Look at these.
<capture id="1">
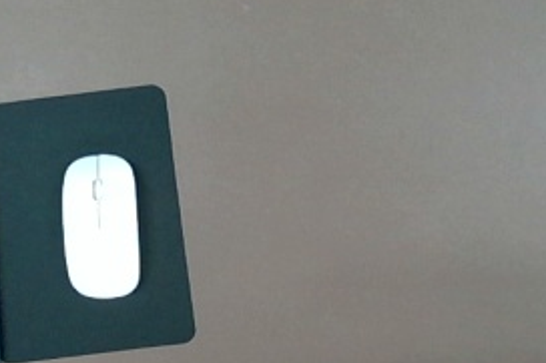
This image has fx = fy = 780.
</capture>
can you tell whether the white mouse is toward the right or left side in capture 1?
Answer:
left
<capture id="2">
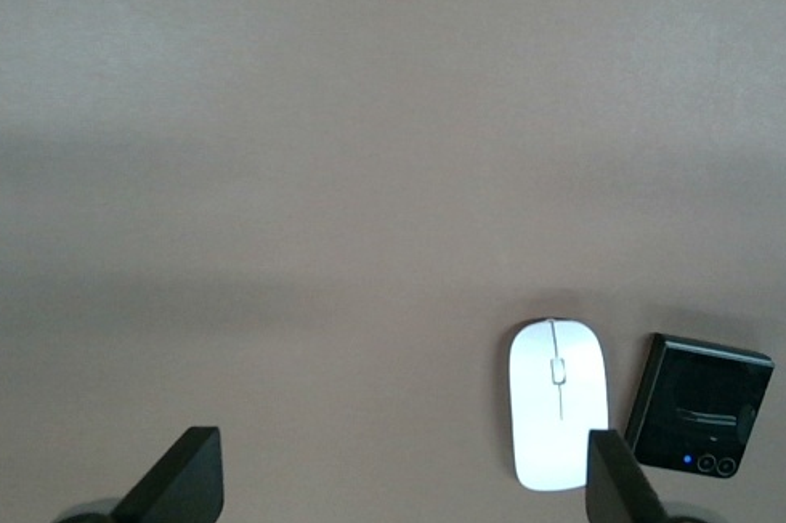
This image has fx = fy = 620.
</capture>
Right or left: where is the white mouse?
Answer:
right
